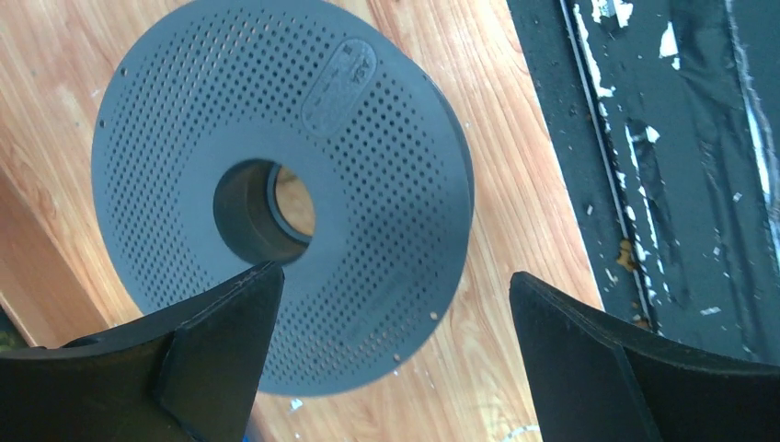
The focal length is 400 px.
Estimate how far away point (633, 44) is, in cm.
20.0
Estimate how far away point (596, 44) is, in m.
0.20
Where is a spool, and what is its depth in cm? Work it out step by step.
Pixel: (258, 87)
Opposite edges: (114, 75), (452, 298)
Size in pixels = √((452 - 114)² + (298 - 75)²) = 405 px
Real size ≈ 19.4 cm
Depth = focal length · real size / size in pixels = 400 · 19.4 / 405 = 19.2 cm
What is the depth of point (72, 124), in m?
0.28
